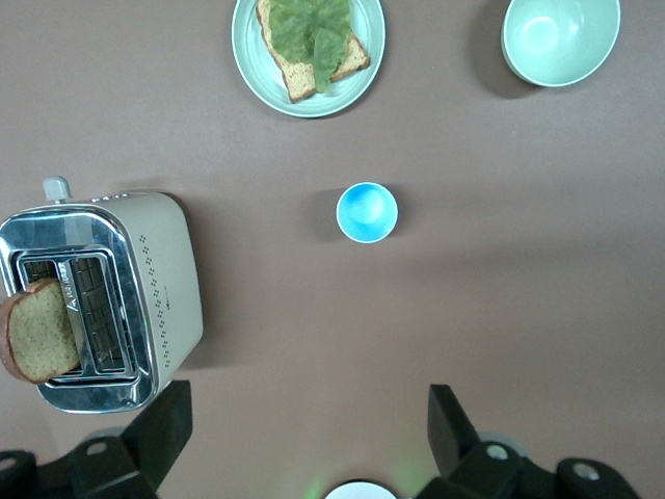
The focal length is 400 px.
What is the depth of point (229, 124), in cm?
57.0
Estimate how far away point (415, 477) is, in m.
0.693
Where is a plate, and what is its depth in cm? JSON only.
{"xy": [257, 67], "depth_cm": 54.0}
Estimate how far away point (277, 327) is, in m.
0.639
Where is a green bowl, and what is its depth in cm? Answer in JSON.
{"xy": [555, 41], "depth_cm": 52.2}
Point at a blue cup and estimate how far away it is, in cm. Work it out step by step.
Position in the image: (366, 207)
Opposite edges: (367, 182), (367, 242)
Apparent span = 242 - 182 = 60 px
Actual span ≈ 8.1 cm
Depth = focal length · actual span / apparent span = 400 · 8.1 / 60 = 54.0 cm
